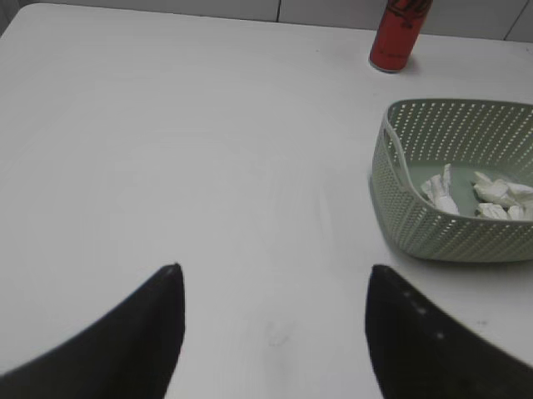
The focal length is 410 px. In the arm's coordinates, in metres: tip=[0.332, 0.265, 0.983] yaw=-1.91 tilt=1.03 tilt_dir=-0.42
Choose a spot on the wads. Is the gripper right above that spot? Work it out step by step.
Wads: pixel (497, 194)
Where the gripper would land: below the picture
Offset right in the picture ≈ 0.260 m
Offset up in the picture ≈ 0.212 m
Picture right, in the arm's axes = (cos(yaw), sin(yaw)) = (cos(-1.91), sin(-1.91)) = (-0.333, -0.943)
Picture up, in the arm's axes = (-sin(yaw), cos(yaw)) = (0.943, -0.333)
Move = offset right · picture right + offset up · picture up = 0.260 · (-0.333, -0.943) + 0.212 · (0.943, -0.333) = (0.113, -0.316) m
Goal = tip + move = (0.332, 0.265) + (0.113, -0.316) = (0.445, -0.051) m
Distance to move = √(0.113² + (-0.316)²) = 0.336 m
Lined up (within 0.02 m)? 0.336 ≥ 0.02, so no
